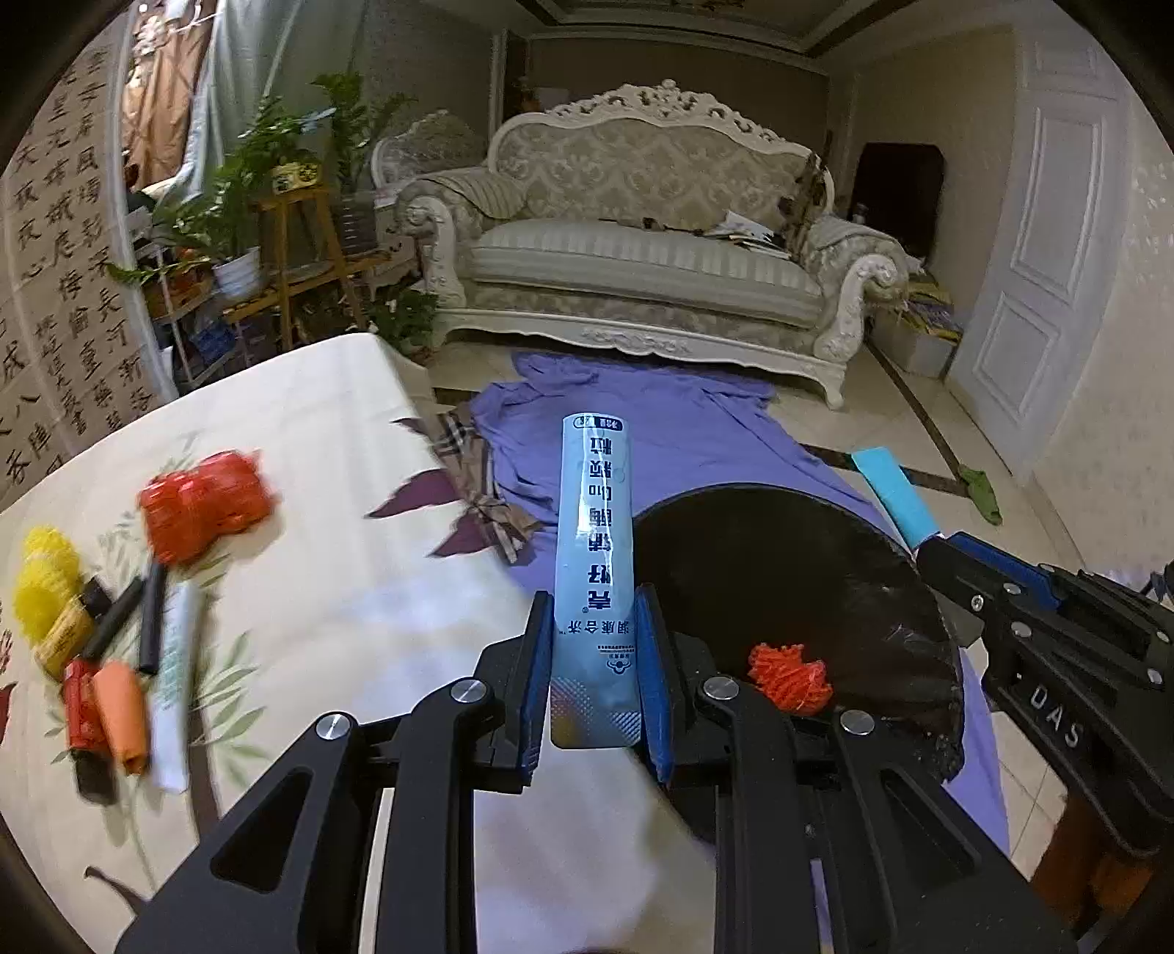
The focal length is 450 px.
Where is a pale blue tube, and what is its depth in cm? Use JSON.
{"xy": [593, 674], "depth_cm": 10.5}
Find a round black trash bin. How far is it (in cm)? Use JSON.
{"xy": [743, 564], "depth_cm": 35.1}
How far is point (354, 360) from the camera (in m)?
0.32
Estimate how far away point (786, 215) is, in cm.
159.7
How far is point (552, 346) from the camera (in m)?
1.68
